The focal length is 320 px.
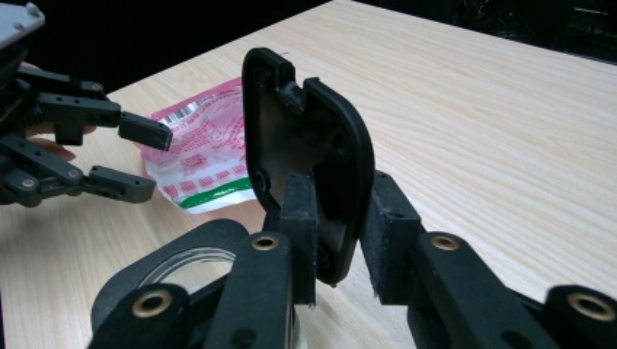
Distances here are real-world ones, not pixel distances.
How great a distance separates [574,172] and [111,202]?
0.403 metres

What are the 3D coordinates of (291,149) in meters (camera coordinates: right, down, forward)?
(-0.005, -0.007, 0.094)

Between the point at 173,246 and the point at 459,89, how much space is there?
34.0cm

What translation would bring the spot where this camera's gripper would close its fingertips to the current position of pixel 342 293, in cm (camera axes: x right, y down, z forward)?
(1.4, 7.2, 9.7)

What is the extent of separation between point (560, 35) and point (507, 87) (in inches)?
58.20

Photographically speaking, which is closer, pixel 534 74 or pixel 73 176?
pixel 73 176

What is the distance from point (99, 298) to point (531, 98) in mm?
403

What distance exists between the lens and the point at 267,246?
0.069m

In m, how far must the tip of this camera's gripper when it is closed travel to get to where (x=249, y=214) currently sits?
0.164

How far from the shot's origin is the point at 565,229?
223mm

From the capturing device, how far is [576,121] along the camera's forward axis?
29.9 centimetres

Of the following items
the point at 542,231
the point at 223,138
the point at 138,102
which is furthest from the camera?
the point at 138,102

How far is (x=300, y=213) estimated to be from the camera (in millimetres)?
75

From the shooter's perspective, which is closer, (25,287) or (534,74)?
(25,287)

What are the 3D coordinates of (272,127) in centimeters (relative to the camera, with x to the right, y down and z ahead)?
(-1.1, -1.5, 10.0)

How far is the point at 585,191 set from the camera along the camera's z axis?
24.3cm

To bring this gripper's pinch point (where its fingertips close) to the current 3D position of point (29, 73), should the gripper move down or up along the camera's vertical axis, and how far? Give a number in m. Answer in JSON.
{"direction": "up", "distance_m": 0.077}

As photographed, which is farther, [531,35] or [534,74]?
[531,35]

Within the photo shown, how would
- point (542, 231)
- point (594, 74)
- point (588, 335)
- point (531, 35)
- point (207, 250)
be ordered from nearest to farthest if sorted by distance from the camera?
point (588, 335)
point (207, 250)
point (542, 231)
point (594, 74)
point (531, 35)

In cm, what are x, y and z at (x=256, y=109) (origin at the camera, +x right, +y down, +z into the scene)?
(-1.8, -2.2, 11.0)

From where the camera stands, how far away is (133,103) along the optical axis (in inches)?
16.36

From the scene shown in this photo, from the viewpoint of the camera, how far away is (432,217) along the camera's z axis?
242 mm

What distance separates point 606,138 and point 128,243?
421mm

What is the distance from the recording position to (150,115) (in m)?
0.391

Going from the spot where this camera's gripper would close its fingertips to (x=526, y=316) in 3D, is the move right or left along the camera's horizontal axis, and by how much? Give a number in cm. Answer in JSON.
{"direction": "right", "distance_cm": 2.5}

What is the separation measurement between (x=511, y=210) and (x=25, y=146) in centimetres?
33.4

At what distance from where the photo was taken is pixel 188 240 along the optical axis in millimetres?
147
